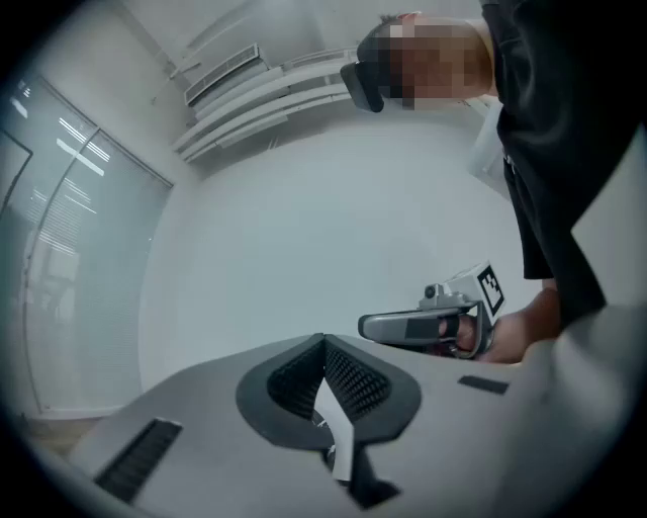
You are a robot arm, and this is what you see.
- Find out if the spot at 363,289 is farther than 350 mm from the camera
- yes
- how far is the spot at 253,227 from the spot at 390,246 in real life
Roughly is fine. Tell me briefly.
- Roughly 919 mm.
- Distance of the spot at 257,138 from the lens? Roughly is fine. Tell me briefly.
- 1550 mm from the camera.
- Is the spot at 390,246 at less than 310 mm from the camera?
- no
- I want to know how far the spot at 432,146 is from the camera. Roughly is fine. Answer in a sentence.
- The camera is 875 mm from the spot at 432,146.
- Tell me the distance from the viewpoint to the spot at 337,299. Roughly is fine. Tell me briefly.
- Around 741 mm.
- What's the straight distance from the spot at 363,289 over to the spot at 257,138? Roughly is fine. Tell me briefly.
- Somewhere around 2152 mm.
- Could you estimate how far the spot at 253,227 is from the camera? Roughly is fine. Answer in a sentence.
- It's 1036 mm away.
